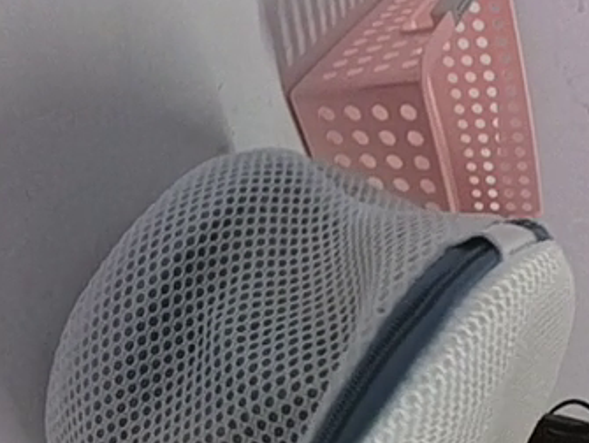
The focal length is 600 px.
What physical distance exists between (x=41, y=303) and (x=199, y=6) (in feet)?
0.489

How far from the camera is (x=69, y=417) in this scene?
0.155m

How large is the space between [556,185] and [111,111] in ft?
2.021

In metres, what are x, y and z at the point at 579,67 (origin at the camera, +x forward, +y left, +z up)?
(0.645, -0.337, 0.186)

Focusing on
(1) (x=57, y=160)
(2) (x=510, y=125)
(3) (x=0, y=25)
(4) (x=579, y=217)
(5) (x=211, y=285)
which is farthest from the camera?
(4) (x=579, y=217)

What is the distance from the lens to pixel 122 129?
23.0 cm

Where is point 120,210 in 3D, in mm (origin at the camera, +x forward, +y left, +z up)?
(230, 68, 5)

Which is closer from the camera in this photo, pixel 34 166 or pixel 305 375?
pixel 305 375

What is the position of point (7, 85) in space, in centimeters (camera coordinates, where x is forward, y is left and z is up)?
(18.6, 9.7, 4.7)

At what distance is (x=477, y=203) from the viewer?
0.542 meters

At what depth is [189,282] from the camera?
0.162 m

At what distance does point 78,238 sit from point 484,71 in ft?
1.178

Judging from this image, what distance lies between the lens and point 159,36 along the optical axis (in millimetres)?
243

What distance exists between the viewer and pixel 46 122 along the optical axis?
20.0 centimetres

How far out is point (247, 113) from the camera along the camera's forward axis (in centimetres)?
29.5

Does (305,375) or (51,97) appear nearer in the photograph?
(305,375)

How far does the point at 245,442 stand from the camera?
5.32 inches

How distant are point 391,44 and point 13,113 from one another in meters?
0.205

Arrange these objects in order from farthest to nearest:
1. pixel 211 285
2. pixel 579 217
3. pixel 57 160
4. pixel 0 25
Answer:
pixel 579 217 > pixel 57 160 > pixel 0 25 > pixel 211 285

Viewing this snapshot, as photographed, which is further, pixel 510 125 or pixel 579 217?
pixel 579 217

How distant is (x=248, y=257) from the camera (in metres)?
0.164

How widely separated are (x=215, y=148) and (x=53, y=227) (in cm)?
9.4

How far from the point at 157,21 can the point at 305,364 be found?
6.59 inches
